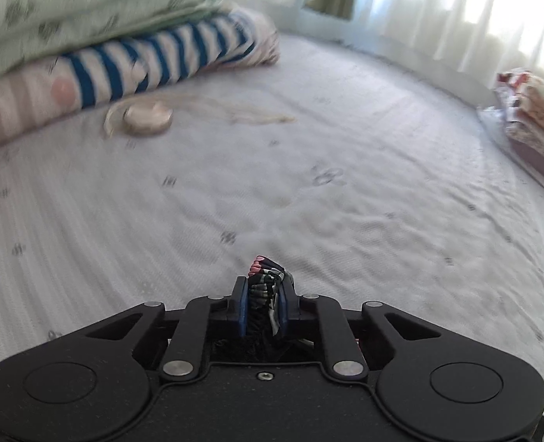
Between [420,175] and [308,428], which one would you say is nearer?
[308,428]

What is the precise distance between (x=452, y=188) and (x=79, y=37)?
1.913 feet

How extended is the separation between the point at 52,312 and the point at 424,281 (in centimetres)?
29.7

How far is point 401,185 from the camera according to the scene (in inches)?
13.70

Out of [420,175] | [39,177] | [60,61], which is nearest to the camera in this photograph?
[39,177]

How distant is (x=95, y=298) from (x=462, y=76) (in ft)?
4.888

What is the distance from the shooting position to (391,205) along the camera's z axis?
30.7 centimetres

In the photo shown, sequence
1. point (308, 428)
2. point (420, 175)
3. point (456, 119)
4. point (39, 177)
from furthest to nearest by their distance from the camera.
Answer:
1. point (456, 119)
2. point (420, 175)
3. point (39, 177)
4. point (308, 428)

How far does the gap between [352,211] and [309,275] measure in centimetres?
9.9

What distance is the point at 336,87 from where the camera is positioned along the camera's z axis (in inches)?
23.89

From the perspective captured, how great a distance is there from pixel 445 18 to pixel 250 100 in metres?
1.191

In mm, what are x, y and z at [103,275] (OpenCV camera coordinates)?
(-116, 38, 175)

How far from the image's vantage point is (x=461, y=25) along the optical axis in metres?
0.868

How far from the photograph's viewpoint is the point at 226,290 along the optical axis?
0.192 metres

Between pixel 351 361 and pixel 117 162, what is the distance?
28.0 cm

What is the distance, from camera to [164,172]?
0.265m

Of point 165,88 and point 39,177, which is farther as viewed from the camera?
point 165,88

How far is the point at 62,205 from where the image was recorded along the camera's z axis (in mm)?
204

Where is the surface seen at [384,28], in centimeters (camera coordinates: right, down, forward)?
(54.9, -92.5, 110.2)

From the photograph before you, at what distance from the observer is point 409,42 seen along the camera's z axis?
3.512 ft

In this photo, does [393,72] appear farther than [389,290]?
Yes

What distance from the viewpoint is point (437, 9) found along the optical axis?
89.2 centimetres

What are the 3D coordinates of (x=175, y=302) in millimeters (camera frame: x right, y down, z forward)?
(-63, 53, 177)
